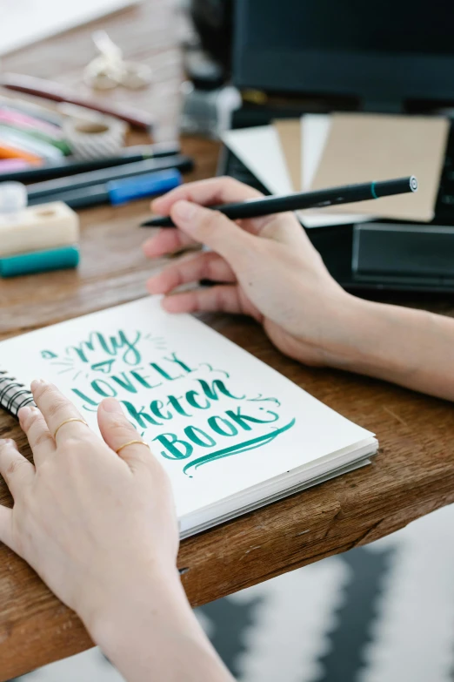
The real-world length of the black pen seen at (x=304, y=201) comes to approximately 0.16 metres.
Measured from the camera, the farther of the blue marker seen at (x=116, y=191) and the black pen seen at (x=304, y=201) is the blue marker.
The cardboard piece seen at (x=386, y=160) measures 0.09 metres across.
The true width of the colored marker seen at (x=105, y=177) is 0.01 metres.
